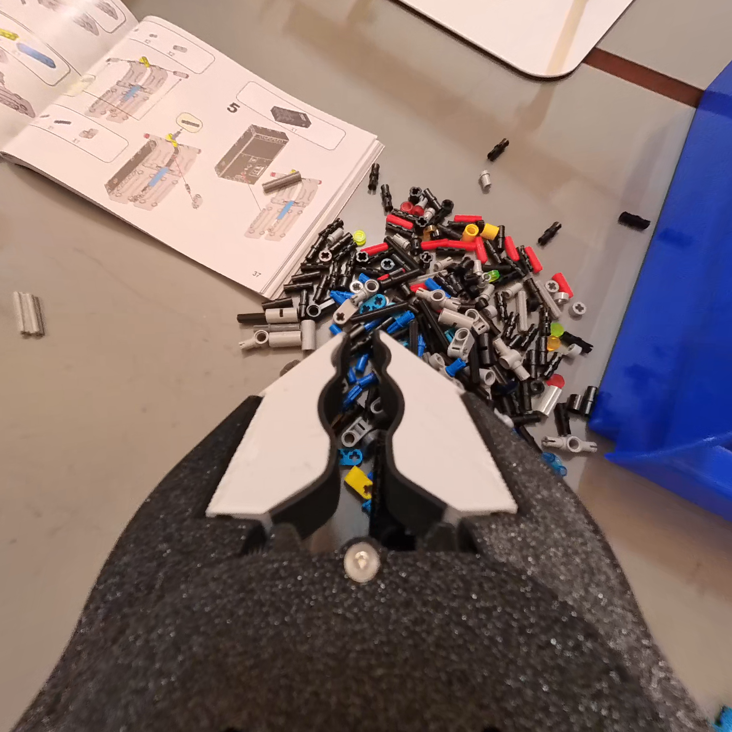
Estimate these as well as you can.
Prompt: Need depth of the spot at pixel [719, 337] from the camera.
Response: About 10.3cm.

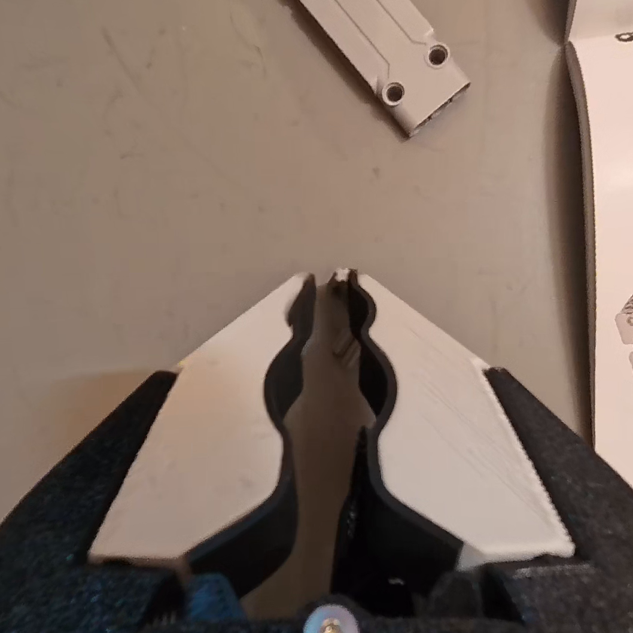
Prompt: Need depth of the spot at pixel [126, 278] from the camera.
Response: About 17.0cm.

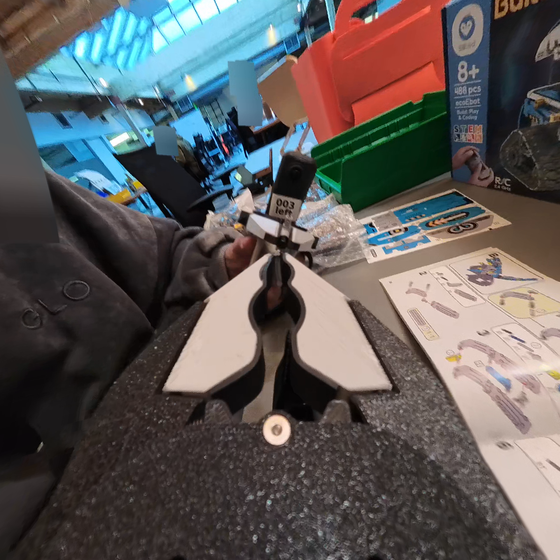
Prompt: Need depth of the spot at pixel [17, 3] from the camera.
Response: About 318.2cm.

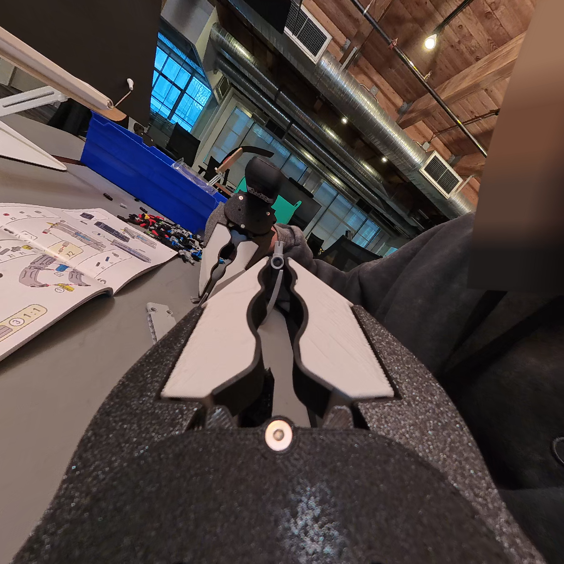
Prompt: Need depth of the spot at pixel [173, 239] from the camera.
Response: About 42.9cm.

